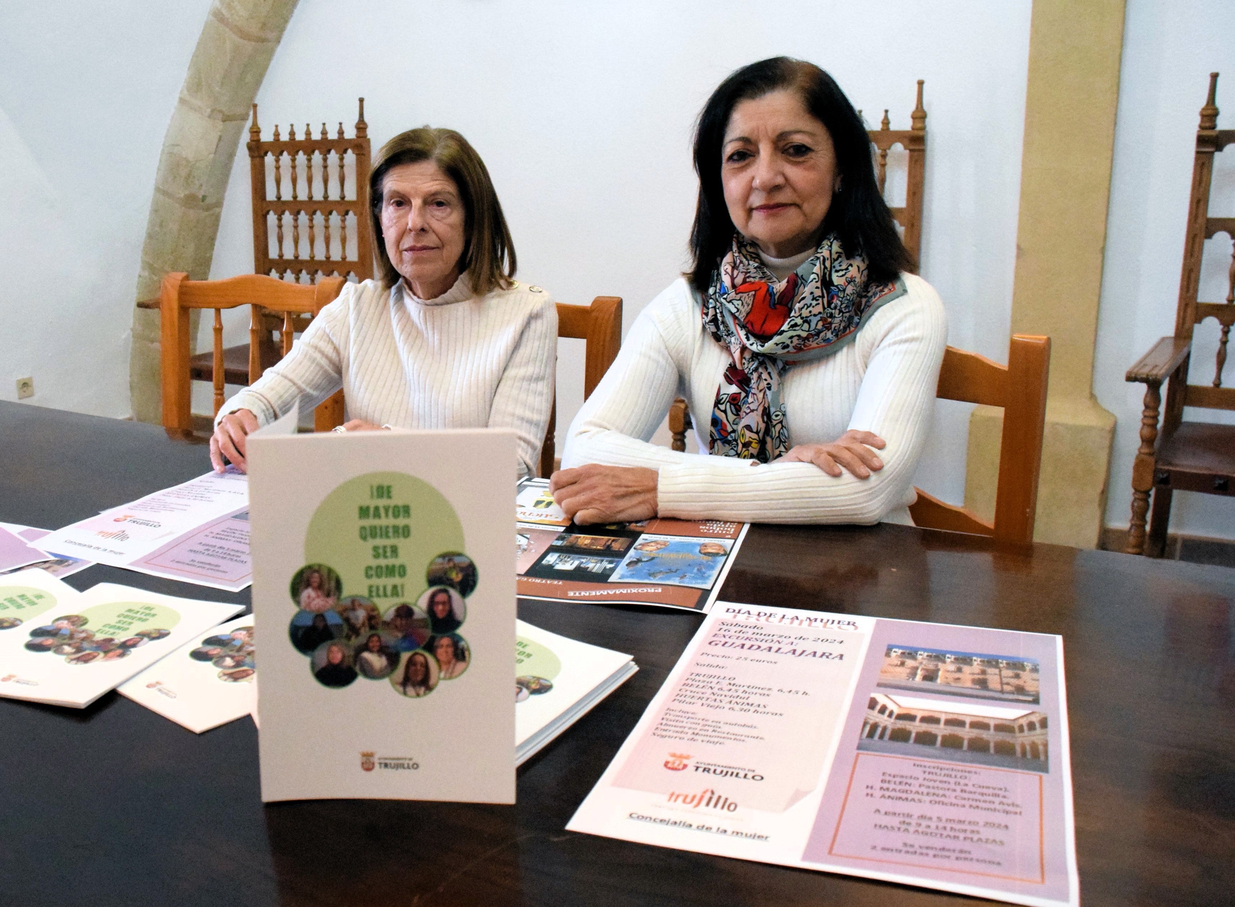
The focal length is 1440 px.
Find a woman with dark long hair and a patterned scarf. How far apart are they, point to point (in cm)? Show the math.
Woman with dark long hair: at (773, 331), depth ≈ 219.8 cm
Patterned scarf: at (779, 335), depth ≈ 219.1 cm
Offset across the image ≈ 1.1 cm
Depth offset = 219.8 − 219.1 = 0.7 cm
Straight-line distance = √(offset across the image² + depth offset²) = √(1.1² + 0.7²) = 1.3 cm
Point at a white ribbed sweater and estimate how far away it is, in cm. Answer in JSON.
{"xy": [807, 393], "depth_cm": 223.7}
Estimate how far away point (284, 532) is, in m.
1.27
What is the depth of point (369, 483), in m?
1.26
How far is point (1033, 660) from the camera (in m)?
1.52
